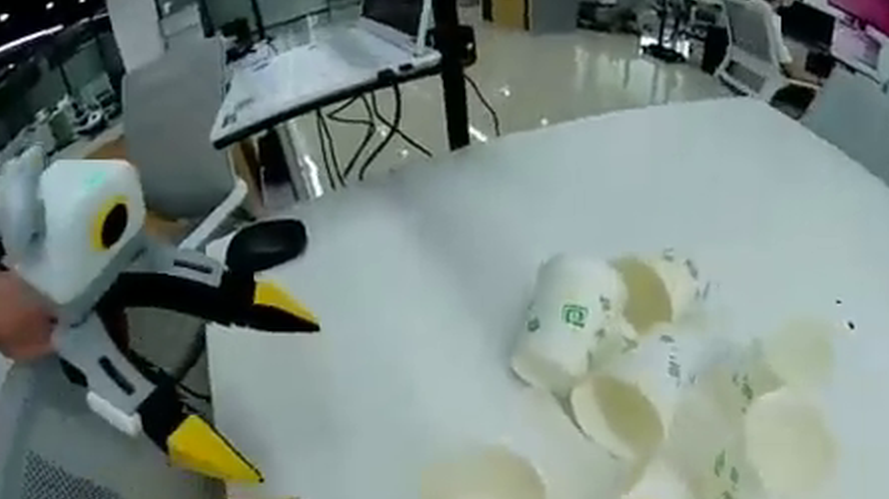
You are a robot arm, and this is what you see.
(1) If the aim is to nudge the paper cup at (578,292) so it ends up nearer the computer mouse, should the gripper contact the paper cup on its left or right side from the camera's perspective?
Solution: Right.
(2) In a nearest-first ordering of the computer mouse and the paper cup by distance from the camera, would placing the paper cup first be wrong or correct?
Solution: Correct.
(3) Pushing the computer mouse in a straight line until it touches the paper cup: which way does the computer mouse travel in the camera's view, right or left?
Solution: Right.
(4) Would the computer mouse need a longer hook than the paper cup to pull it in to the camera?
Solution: Yes.
